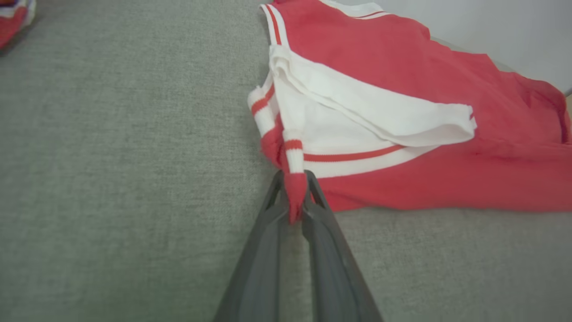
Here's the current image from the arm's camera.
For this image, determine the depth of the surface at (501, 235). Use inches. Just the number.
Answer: 5.5
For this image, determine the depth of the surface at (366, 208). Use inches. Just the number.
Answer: 4.6
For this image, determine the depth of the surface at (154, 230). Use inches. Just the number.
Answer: 3.4
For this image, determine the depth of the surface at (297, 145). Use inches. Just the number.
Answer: 3.6
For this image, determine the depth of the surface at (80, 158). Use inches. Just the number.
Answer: 3.5
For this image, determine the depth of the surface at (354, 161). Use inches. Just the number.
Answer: 4.8
